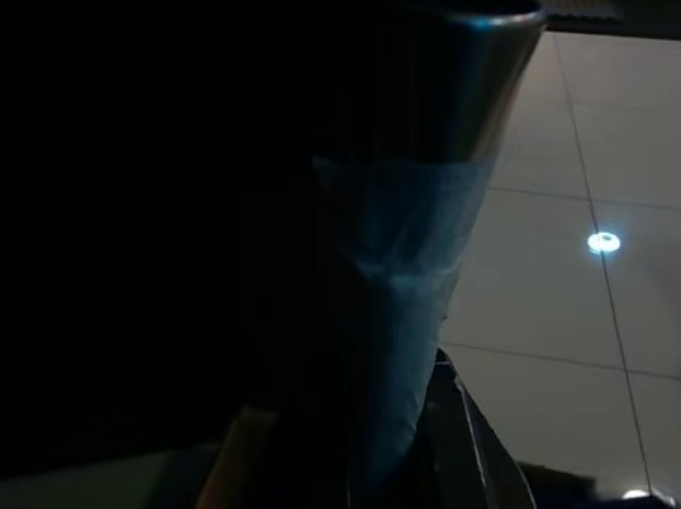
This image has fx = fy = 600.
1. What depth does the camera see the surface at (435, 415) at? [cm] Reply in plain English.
The camera sees the surface at (435, 415) at a depth of 7.5 cm.
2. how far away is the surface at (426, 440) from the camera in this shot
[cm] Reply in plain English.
The surface at (426, 440) appears at a camera distance of 7.3 cm.
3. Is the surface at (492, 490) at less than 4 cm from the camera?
Nope.
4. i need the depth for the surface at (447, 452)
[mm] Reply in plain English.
Seen from the camera, the surface at (447, 452) lies at a depth of 71 mm.
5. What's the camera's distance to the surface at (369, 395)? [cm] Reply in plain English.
The surface at (369, 395) sits 7.1 cm from the camera.
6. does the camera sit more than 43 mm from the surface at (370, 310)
Yep.
